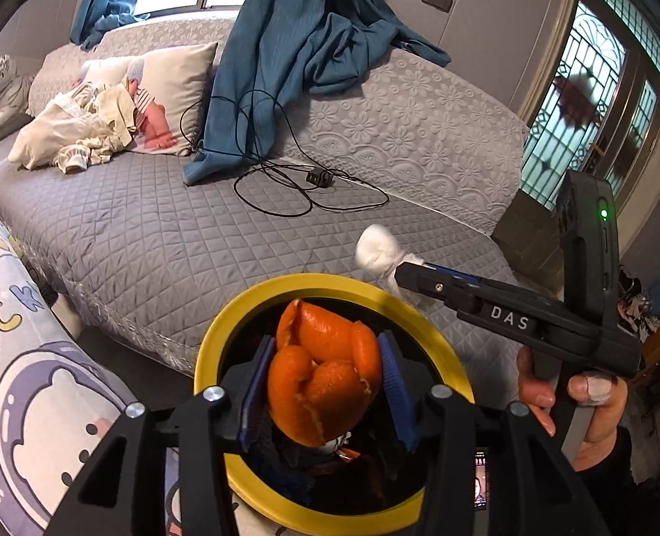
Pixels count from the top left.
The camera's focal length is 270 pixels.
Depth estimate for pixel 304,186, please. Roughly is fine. 70 centimeters
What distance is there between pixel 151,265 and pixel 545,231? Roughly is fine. 200 centimeters
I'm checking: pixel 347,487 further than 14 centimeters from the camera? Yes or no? yes
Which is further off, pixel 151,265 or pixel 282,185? pixel 282,185
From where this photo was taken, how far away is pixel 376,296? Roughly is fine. 32 centimeters
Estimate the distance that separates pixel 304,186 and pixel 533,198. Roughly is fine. 146 centimeters
